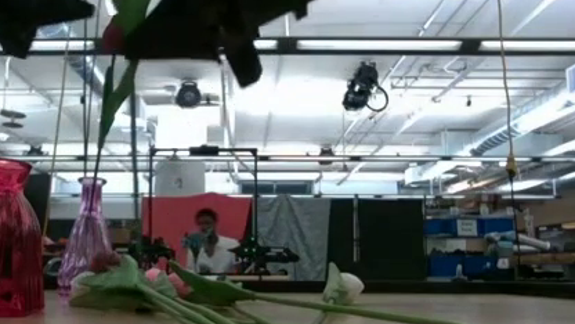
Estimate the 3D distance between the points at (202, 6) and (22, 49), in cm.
22.2
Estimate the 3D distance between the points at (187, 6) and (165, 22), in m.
0.021
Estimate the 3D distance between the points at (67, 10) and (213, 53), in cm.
14.1
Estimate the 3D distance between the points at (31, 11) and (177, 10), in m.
0.146
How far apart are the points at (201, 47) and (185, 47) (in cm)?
1.2
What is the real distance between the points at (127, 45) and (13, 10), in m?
0.125
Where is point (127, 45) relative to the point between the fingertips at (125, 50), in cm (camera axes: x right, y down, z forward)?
0.4, -0.2, -0.7
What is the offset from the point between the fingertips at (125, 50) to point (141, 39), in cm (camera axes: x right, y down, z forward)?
1.6, -0.4, -1.3
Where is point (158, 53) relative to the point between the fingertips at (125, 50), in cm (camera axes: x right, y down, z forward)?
2.7, 0.3, -0.3
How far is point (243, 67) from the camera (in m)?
0.399
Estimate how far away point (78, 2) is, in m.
0.394
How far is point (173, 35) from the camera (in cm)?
33.5
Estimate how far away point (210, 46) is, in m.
0.357
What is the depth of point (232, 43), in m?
0.403
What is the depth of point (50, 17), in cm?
39.1
